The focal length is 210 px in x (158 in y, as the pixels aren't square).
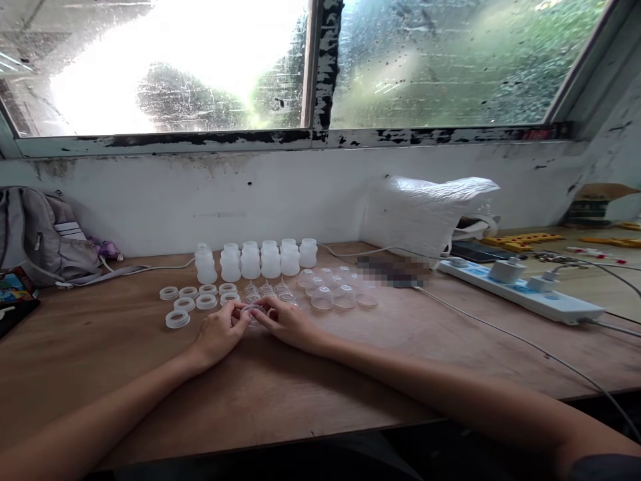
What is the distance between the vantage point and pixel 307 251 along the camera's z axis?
612mm

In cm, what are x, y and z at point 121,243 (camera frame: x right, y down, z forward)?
(-64.5, 1.3, 53.4)

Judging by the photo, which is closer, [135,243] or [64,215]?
[64,215]

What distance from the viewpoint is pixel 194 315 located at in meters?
0.368

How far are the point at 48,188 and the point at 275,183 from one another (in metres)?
0.679

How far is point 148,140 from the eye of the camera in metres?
0.485

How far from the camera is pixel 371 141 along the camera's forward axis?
2.746 ft

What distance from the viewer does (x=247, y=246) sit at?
0.528 metres

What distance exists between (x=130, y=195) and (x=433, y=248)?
87.0 centimetres

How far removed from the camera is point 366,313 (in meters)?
0.465

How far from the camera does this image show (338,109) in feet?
13.481

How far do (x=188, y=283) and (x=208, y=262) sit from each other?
99 millimetres

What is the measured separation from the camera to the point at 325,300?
0.473 metres

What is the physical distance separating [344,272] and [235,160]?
50.6 centimetres

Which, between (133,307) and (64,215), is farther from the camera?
(64,215)

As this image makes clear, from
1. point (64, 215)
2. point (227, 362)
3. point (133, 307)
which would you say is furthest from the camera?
point (64, 215)

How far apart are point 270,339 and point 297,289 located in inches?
7.12

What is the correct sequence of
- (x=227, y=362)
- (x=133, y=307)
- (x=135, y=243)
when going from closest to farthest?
(x=227, y=362) < (x=133, y=307) < (x=135, y=243)

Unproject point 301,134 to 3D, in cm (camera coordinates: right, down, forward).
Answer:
(-5.7, -42.9, 67.3)

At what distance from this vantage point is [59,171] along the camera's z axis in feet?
1.252

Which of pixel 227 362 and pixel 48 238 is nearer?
pixel 227 362

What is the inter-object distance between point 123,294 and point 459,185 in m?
0.884

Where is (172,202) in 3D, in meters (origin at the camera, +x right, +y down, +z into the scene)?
(-0.446, -0.161, 0.558)
